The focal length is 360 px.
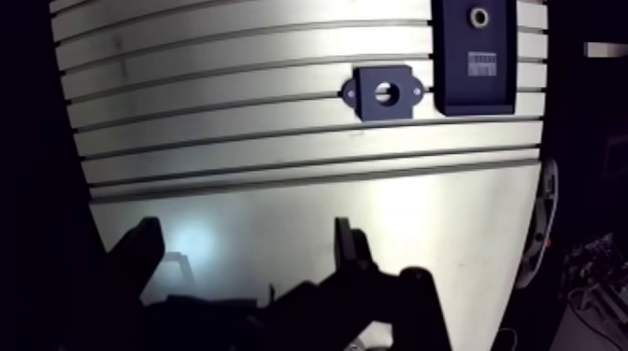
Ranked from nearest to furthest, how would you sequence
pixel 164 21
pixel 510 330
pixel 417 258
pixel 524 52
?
pixel 164 21 → pixel 524 52 → pixel 417 258 → pixel 510 330

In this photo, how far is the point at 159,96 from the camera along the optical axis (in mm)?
483

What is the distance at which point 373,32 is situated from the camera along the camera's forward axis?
459 millimetres

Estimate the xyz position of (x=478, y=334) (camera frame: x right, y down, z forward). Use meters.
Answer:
(0.389, 0.347, 0.713)

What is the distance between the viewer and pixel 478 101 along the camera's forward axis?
1.628 feet

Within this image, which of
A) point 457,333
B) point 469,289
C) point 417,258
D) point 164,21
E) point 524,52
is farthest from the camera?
point 457,333

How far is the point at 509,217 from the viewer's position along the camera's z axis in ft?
1.90

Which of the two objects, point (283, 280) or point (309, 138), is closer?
point (309, 138)

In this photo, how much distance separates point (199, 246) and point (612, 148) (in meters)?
2.25

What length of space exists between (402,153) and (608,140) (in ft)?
6.27

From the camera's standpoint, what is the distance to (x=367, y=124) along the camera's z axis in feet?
1.70

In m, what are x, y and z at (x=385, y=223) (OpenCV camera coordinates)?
(0.122, 0.062, 0.570)

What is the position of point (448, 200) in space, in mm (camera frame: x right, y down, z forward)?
(227, 25, 562)

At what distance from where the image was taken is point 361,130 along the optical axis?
1.700 feet

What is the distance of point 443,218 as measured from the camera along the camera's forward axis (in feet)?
1.89

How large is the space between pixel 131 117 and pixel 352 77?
1.111 ft

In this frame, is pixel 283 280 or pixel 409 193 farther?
pixel 283 280

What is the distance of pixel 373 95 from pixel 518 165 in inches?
11.52

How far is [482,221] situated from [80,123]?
2.312 ft

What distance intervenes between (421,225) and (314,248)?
18.4 cm

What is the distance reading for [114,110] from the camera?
487mm

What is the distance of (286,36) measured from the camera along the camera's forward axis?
459mm

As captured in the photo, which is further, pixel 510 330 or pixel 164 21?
pixel 510 330
